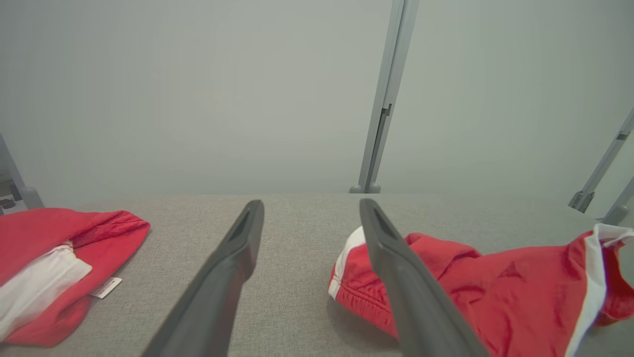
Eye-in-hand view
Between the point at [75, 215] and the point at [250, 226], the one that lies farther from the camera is the point at [75, 215].
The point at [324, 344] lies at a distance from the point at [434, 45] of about 30 inches.
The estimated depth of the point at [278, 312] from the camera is 9 inches.
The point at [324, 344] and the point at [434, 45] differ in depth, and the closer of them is the point at [324, 344].
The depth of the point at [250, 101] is 25 inches.
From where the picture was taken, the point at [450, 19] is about 25 inches away.
